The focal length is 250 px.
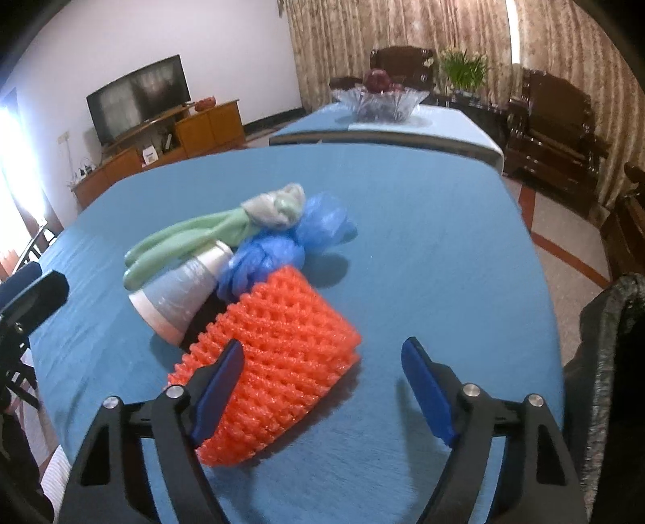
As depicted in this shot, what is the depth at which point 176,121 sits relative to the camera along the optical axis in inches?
80.49

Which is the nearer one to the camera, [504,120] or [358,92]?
[358,92]

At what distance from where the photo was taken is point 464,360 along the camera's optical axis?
127mm

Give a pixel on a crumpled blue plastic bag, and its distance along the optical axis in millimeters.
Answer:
[290, 242], 170 millimeters

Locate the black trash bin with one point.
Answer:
[605, 363]

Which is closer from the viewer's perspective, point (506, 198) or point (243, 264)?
point (243, 264)

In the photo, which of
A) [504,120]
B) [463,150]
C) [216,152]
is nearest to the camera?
[463,150]

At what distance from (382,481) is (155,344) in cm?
19.1

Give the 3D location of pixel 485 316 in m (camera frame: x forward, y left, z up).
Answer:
(0.145, -0.114, -0.029)

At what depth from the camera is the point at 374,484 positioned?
89 mm

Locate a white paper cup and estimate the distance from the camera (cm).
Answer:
[182, 298], 14.2 cm

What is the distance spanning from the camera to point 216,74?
84.01 inches

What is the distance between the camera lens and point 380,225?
229mm

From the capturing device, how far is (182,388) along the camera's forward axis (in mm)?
68

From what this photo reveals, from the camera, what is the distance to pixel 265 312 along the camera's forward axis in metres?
0.127

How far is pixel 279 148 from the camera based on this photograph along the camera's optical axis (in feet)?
1.491

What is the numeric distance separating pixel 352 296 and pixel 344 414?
0.272ft

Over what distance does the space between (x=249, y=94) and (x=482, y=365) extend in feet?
12.210

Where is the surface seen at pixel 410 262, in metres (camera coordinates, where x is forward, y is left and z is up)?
(0.191, -0.070, 0.010)

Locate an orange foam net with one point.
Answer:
(282, 363)

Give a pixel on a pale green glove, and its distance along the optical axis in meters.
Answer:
(190, 238), 0.149 meters

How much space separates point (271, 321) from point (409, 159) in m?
0.336
